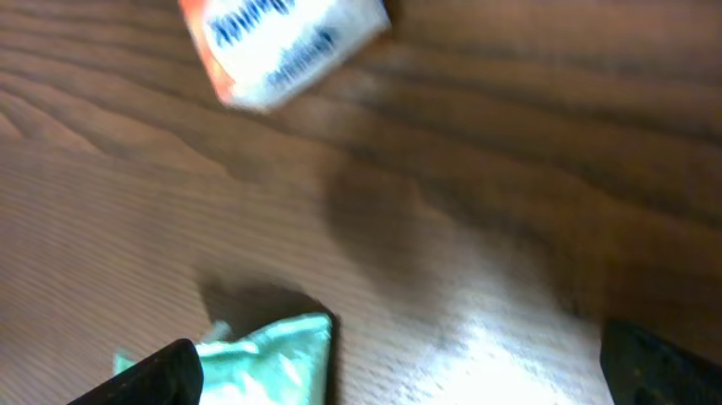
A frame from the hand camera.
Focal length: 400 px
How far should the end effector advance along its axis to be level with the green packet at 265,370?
2.1 centimetres
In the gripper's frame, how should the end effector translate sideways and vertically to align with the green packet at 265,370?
left by 3.9 centimetres, then down by 2.3 centimetres
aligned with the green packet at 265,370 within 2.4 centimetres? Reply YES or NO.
NO
